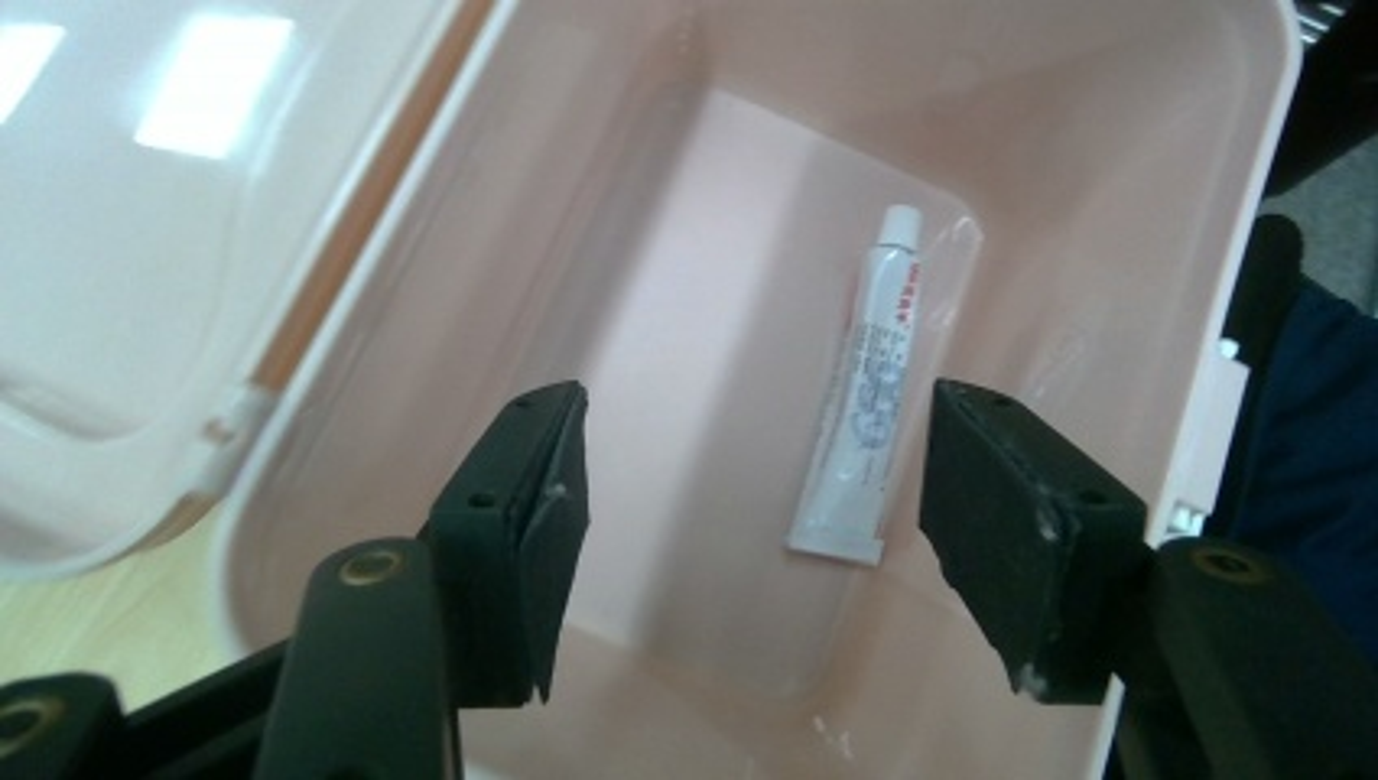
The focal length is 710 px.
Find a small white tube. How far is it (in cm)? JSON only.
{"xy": [866, 407], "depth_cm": 24.8}
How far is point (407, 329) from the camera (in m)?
0.155
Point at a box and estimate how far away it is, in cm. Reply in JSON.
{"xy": [1122, 245], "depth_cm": 18.7}
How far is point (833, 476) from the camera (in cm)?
24.8
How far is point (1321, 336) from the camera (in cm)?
33.9
